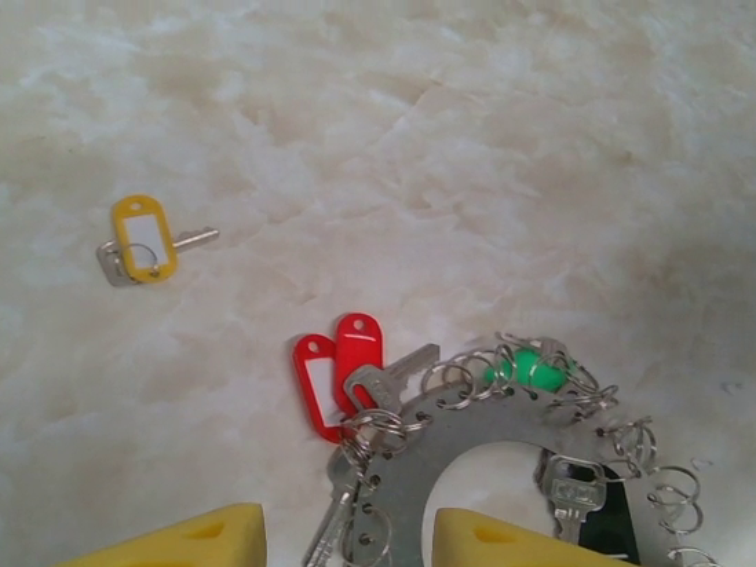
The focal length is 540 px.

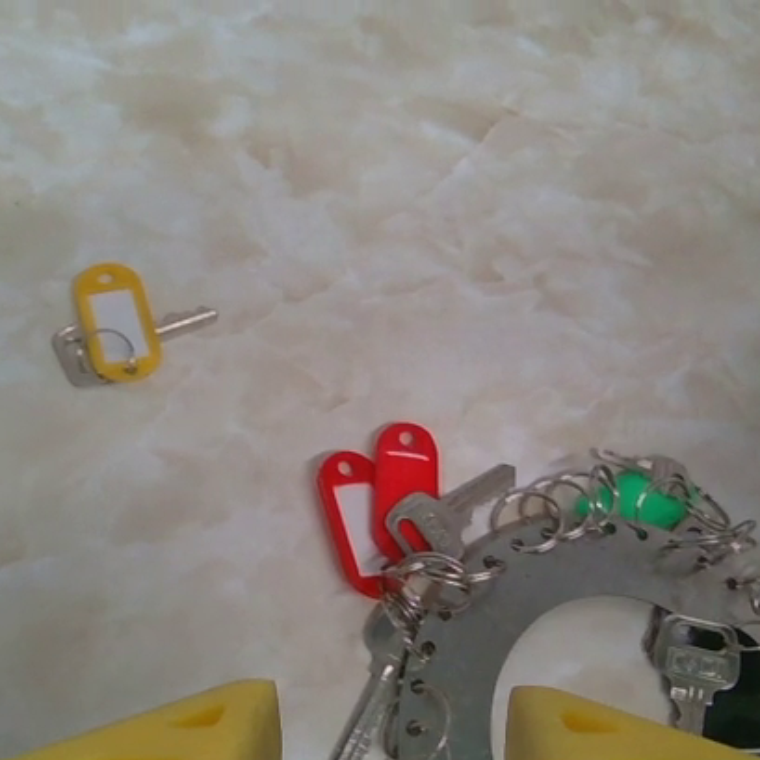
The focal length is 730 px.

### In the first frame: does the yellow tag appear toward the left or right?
left

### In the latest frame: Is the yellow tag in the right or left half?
left

